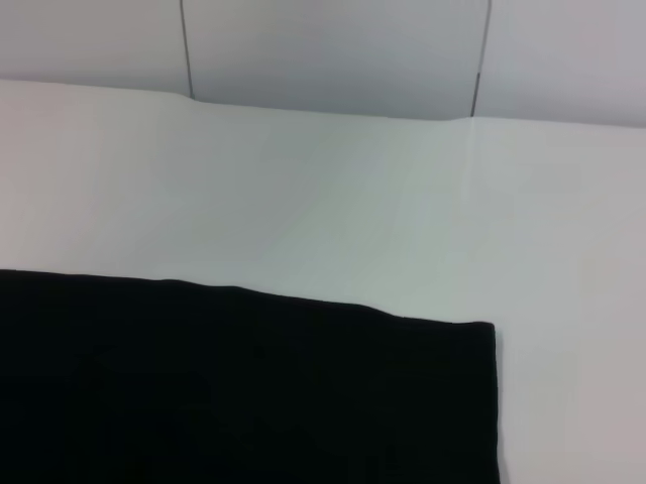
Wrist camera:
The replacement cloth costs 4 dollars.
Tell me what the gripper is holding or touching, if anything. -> Nothing that can be seen
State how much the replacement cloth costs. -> The replacement cloth costs 4 dollars.
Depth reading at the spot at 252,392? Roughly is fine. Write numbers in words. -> thirty-eight centimetres
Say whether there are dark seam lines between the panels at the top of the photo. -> Yes, there are
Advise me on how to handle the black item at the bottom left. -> It looks like it could be fabric, so grip it gently near its corner and lift slowly to check how it moves.
